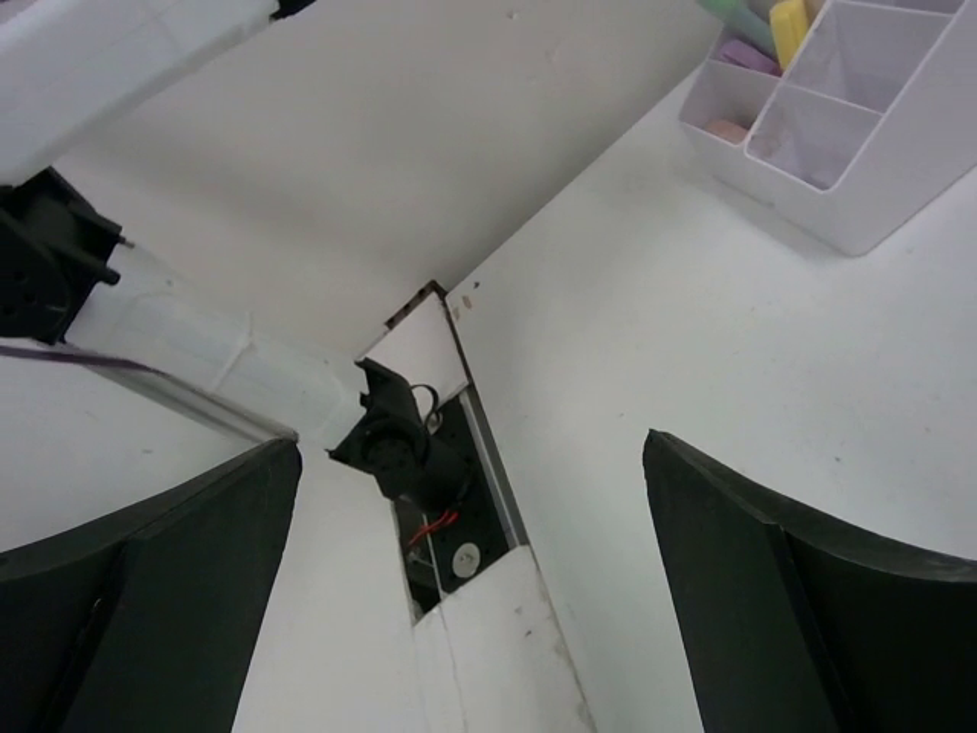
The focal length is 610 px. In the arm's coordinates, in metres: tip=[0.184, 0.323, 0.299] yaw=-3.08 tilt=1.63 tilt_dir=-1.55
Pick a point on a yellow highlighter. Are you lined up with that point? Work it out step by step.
Yellow highlighter: pixel (796, 22)
Where the gripper would land if lowered vertically: (817, 700)
Error right in the image: about 0.164 m (measured parallel to the ground, though from here the point appears left of the landing spot)
Error up in the image: about 0.376 m
Image right, in the arm's axes = (cos(yaw), sin(yaw)) = (cos(-3.08), sin(-3.08)) = (-0.998, -0.062)
Image up, in the arm's axes = (-sin(yaw), cos(yaw)) = (0.062, -0.998)
Move = error right * image right + error up * image up = 0.164 * (-0.998, -0.062) + 0.376 * (0.062, -0.998) = (-0.140, -0.385) m
Target = tip + move = (0.184, 0.323) + (-0.140, -0.385) = (0.044, -0.062) m
Length of the move = sqrt((-0.140)^2 + (-0.385)^2) = 0.410 m
Lined up (within 0.02 m)? 0.410 >= 0.02, so no
